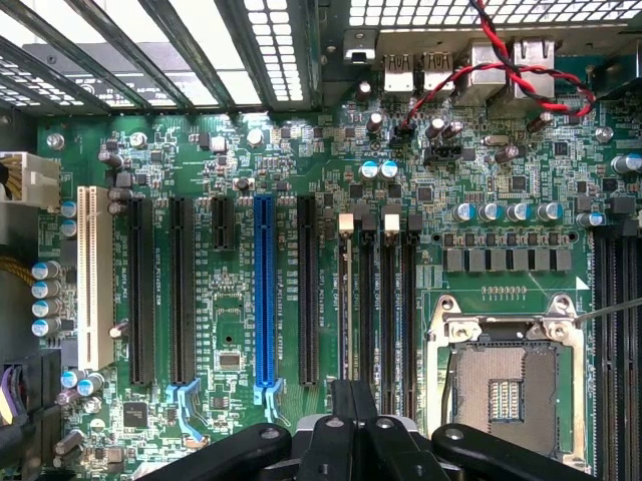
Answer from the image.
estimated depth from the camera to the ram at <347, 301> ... 190 millimeters.
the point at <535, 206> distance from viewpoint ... 192 millimeters.
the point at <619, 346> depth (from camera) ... 191 millimeters.
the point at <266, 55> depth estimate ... 138 millimeters.
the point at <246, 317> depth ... 195 millimeters.
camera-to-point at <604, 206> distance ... 191 millimeters.
